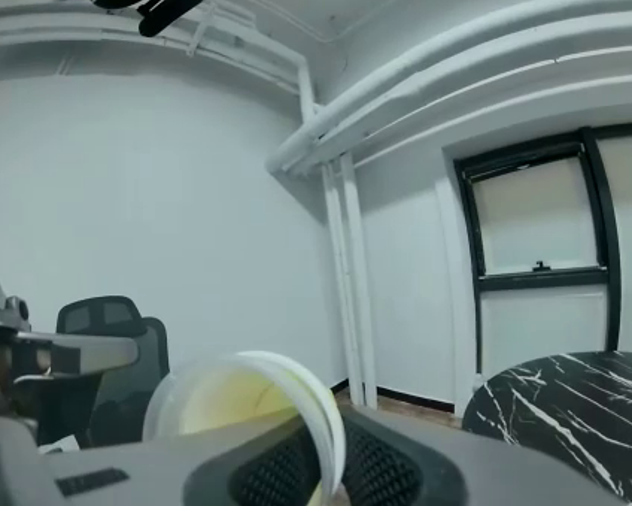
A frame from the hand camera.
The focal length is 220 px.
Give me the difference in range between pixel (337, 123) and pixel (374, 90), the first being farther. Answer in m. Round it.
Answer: 0.3 m.
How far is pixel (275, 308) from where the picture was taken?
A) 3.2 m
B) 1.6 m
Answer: B
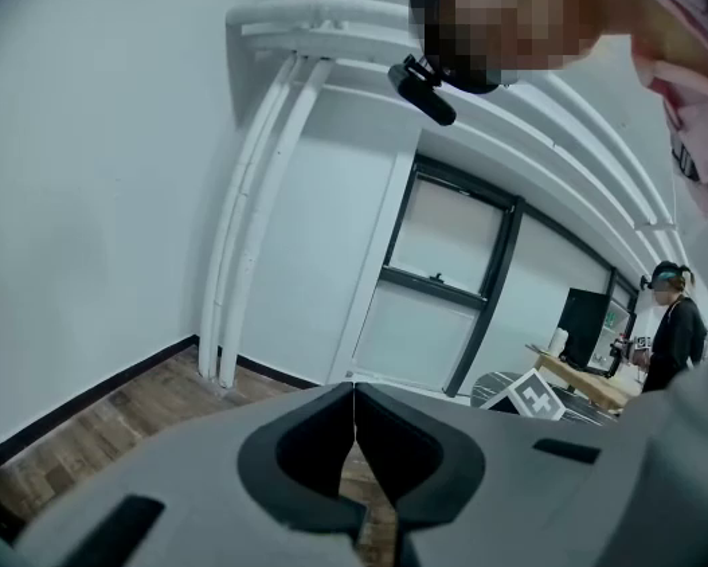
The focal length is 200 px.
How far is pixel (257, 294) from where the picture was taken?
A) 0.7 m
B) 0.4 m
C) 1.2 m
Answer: C
